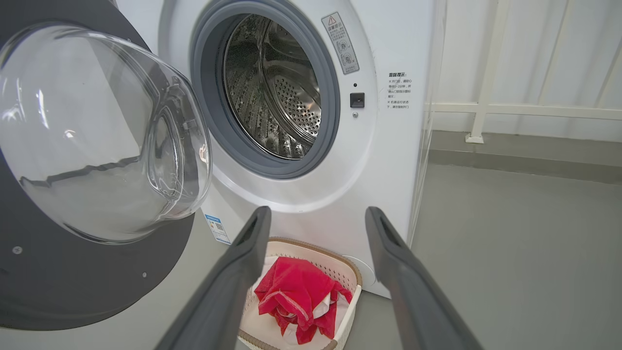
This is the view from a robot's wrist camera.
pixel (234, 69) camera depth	0.548 metres
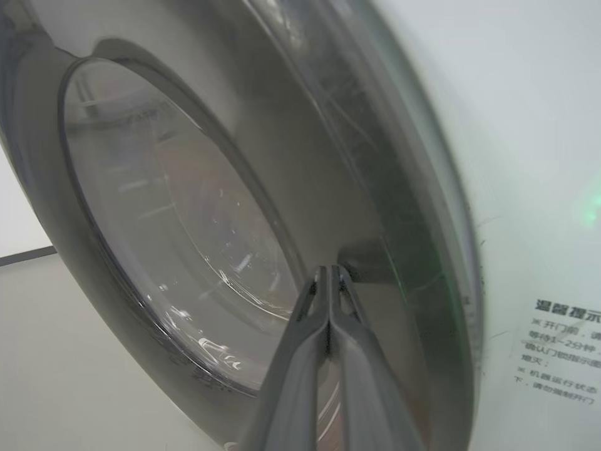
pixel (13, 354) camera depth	0.825 metres
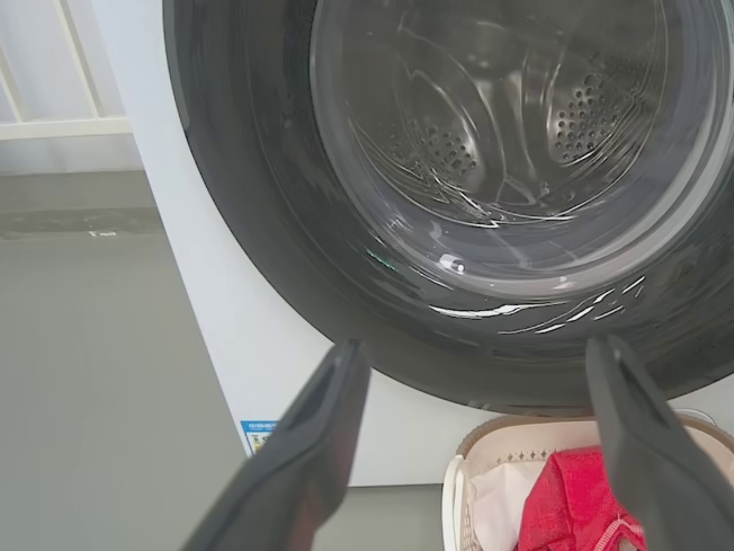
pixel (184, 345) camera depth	0.937 metres
